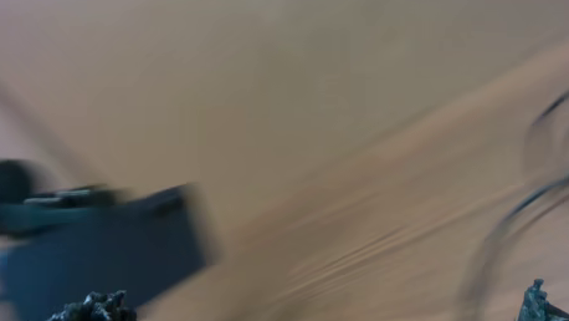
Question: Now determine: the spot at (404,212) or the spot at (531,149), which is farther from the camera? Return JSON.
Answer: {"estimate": "spot at (404,212)"}

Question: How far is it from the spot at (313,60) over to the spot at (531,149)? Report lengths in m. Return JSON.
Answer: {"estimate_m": 0.360}

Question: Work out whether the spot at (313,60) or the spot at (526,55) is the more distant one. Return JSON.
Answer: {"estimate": "spot at (313,60)"}

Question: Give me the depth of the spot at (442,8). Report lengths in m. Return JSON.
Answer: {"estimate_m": 0.523}

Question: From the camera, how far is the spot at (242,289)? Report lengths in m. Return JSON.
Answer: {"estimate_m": 0.588}

